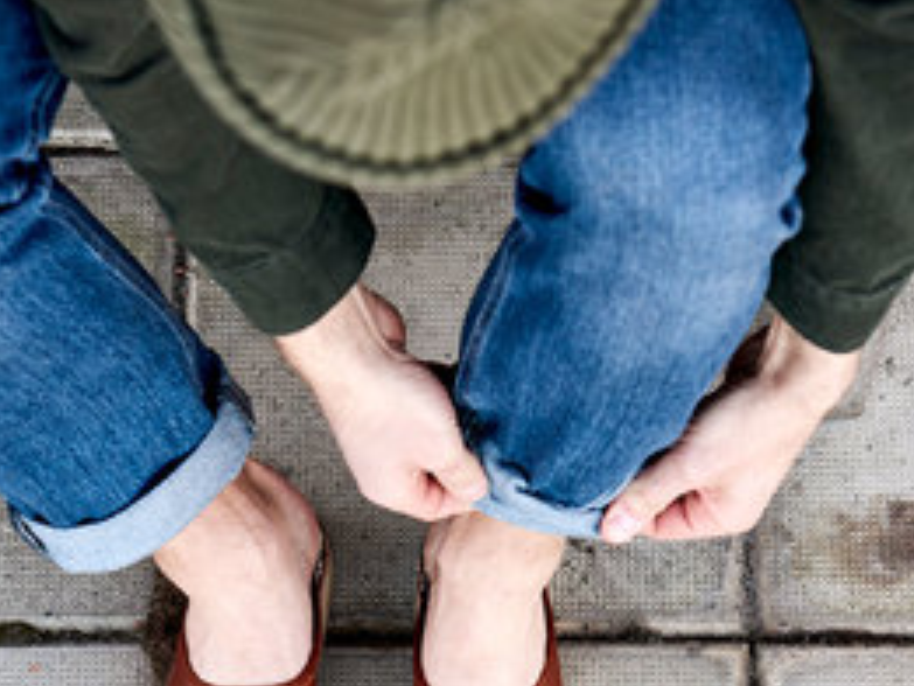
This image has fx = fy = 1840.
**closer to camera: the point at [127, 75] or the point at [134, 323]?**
Out of the point at [127, 75] and the point at [134, 323], closest to the camera is the point at [127, 75].

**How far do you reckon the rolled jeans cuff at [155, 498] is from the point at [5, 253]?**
In the real scene, the rolled jeans cuff at [155, 498] and the point at [5, 253] are separated by 17.0 cm, point to point.

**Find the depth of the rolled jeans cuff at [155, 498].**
In camera coordinates, the rolled jeans cuff at [155, 498] has a depth of 106.8 cm.

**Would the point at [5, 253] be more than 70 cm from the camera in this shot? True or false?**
true

